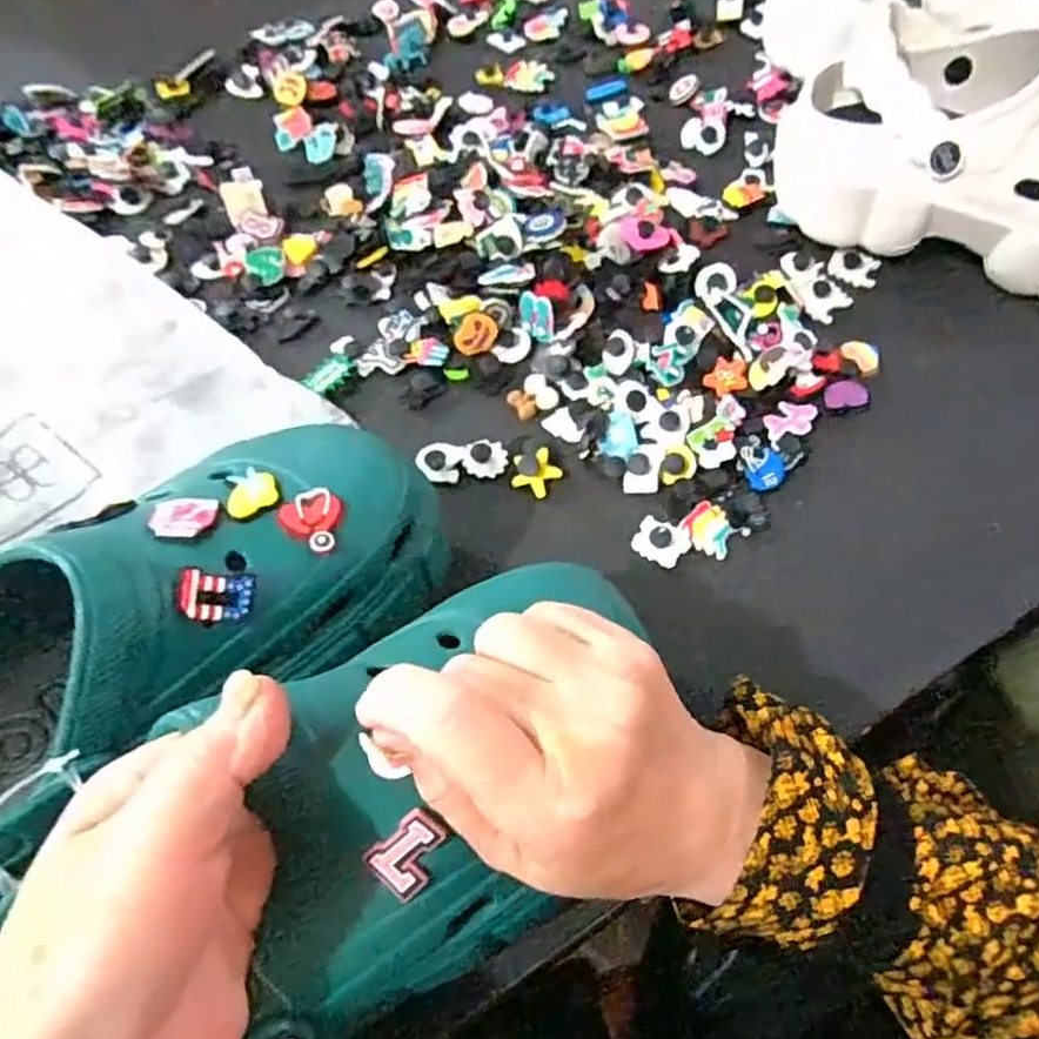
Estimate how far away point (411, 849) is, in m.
0.229
